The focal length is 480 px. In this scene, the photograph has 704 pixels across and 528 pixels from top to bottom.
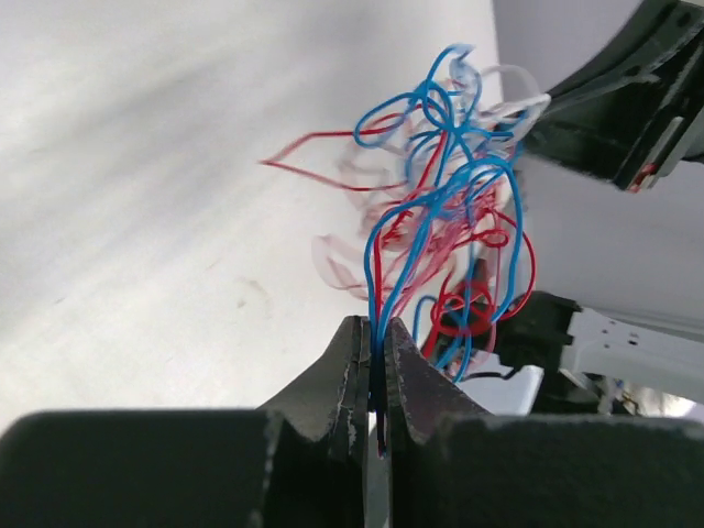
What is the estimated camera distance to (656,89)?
0.258 metres

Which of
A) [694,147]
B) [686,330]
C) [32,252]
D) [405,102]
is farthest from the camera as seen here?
[686,330]

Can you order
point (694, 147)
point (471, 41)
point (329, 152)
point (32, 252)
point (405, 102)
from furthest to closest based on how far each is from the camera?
point (471, 41), point (405, 102), point (329, 152), point (694, 147), point (32, 252)

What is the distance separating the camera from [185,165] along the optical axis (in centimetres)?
28.0

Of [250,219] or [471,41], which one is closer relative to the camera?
[250,219]

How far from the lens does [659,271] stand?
0.770m

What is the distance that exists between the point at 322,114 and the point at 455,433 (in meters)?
0.364

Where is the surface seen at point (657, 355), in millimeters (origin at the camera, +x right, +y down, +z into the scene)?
(319, 96, 469)

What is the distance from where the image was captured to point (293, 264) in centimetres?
36.5

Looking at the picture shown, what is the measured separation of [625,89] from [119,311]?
31.0 centimetres

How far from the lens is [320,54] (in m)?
0.358

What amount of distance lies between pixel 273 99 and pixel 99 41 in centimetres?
11.5

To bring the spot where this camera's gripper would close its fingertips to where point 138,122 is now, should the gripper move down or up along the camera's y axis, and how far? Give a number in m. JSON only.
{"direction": "up", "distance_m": 0.094}

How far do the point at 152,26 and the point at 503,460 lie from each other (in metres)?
0.286

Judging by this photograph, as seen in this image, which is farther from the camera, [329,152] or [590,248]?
[590,248]

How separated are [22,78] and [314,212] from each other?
203 millimetres

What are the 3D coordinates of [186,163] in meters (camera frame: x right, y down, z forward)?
(-0.096, -0.058, 0.280)

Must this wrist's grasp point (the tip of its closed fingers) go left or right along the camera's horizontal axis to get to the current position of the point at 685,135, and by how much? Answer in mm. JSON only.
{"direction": "right", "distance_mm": 187}

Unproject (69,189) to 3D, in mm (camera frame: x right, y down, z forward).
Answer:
(-134, -35, 232)

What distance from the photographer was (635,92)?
0.859ft

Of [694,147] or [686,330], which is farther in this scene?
[686,330]

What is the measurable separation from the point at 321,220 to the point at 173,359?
0.512 ft

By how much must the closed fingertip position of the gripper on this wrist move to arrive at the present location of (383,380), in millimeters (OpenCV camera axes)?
(-2, 5, -48)

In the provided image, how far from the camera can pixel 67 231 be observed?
23.4 cm

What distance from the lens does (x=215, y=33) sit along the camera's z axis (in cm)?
28.4

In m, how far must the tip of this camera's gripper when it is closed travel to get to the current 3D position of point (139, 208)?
0.174

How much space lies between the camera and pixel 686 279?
751 millimetres
